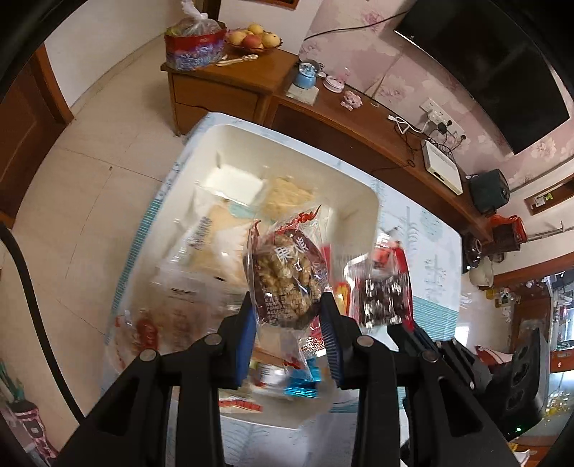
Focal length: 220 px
Prompt: Which sits in front relative to the camera, point <442, 108> or point <171, 218>? Use a full sentence.
Response: Of point <442, 108> and point <171, 218>, nearest the camera position is point <171, 218>.

Prompt: How far back from the lens is the white bin near <358, 200> (m)? Use a full sentence.
Response: The photo places the white bin near <358, 200> at a depth of 0.307 m.

Prompt: How much deeper does point <370, 78> sit in the image than point <312, 314> (m)? Tell me briefly.
Response: Relative to point <312, 314>, point <370, 78> is further back by 0.780 m.

Prompt: I'd like the distance from the camera to point <152, 278>. In m, please. Tell me briefly.
Response: The camera sees point <152, 278> at a depth of 0.203 m.

Prompt: Is it the case that point <186, 112> is closer to the camera than point <246, 309>? Yes or no?
Response: no

